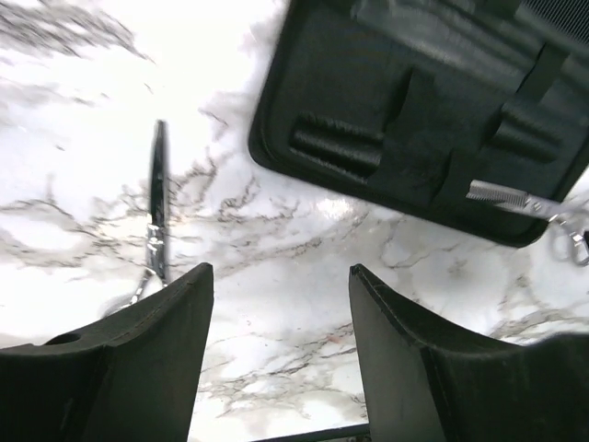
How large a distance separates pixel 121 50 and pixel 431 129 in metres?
0.18

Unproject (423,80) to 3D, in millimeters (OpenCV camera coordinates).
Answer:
(74, -84, 208)

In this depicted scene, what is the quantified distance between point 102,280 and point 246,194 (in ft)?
0.35

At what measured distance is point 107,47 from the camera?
0.611 ft

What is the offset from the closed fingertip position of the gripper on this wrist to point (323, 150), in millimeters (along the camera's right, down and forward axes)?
(22, -63, 62)

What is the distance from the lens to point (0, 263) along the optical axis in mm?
214

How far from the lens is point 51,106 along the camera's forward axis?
19.1cm

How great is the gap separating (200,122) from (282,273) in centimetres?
11.0

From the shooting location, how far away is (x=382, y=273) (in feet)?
0.85

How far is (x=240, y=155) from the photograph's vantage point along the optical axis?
215 millimetres

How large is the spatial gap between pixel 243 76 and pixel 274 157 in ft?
0.16

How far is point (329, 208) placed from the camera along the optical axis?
23.5 cm

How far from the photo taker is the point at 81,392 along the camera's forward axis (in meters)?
0.06

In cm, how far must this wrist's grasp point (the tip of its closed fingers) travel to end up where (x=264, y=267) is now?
9.5

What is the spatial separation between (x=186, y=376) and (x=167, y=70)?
0.522ft

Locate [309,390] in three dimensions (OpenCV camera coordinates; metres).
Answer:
(0.010, 0.131, 0.284)

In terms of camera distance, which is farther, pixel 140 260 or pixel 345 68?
pixel 140 260

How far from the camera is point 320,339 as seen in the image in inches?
10.60

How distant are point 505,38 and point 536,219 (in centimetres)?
12.4

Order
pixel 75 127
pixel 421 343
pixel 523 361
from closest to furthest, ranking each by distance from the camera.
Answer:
pixel 523 361 → pixel 421 343 → pixel 75 127

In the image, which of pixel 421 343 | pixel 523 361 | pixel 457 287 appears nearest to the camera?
pixel 523 361

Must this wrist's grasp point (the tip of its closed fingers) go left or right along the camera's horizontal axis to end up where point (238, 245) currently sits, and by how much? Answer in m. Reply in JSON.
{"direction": "left", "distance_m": 0.031}

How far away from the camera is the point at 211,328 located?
251 millimetres

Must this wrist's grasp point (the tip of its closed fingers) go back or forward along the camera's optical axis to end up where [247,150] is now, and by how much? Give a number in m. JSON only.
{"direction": "forward", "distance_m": 0.066}

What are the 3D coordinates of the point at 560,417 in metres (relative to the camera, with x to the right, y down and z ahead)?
(0.026, 0.019, 0.035)

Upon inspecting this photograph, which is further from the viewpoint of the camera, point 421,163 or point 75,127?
point 421,163
